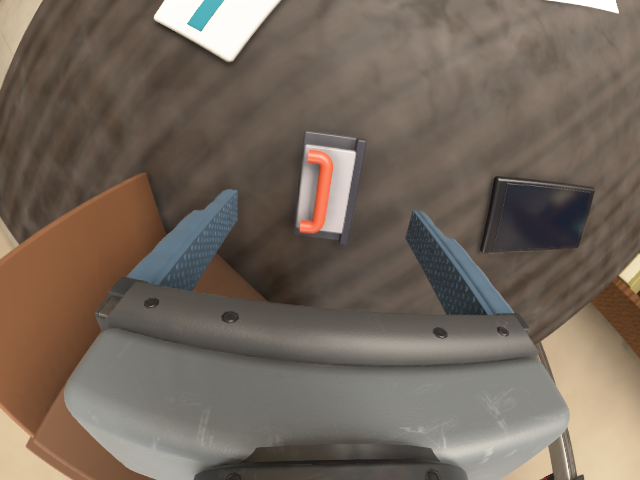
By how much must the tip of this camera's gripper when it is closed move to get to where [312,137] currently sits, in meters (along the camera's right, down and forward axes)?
(-0.009, -0.060, 0.002)

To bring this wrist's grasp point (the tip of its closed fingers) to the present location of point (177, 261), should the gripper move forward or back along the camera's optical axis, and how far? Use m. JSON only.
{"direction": "back", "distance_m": 0.097}

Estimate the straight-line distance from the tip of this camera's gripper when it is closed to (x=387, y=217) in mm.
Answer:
68

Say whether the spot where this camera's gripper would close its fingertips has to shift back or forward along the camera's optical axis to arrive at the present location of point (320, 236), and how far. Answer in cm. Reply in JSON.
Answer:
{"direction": "forward", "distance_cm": 4.0}

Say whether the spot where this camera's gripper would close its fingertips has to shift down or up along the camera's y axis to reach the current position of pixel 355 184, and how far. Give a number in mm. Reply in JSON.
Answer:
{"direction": "up", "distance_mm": 25}

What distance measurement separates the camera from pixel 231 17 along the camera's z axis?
163 mm

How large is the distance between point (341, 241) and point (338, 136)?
87mm

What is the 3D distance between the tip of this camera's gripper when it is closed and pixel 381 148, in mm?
73

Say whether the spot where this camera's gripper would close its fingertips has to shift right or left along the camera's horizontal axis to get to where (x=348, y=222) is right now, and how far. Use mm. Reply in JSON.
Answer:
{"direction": "right", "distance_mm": 20}

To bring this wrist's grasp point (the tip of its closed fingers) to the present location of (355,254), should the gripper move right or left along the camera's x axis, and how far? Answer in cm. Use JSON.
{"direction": "right", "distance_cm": 2.9}

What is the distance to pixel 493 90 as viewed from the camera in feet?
0.626

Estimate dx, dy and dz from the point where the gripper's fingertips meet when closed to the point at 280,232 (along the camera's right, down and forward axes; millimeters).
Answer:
(-39, 12, 46)

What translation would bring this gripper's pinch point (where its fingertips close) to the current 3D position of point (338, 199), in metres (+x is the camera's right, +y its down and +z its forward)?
(0.011, -0.014, 0.018)

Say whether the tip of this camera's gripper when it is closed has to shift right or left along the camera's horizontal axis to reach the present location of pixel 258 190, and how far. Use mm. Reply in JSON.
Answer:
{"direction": "left", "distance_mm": 55}

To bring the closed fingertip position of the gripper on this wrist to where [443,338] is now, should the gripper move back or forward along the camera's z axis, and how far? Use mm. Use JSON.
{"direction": "back", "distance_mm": 136}

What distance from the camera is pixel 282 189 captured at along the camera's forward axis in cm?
23.5

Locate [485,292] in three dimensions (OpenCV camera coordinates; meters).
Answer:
(0.075, 0.024, 0.113)

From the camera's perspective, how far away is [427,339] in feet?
0.234

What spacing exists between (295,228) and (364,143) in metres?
0.092
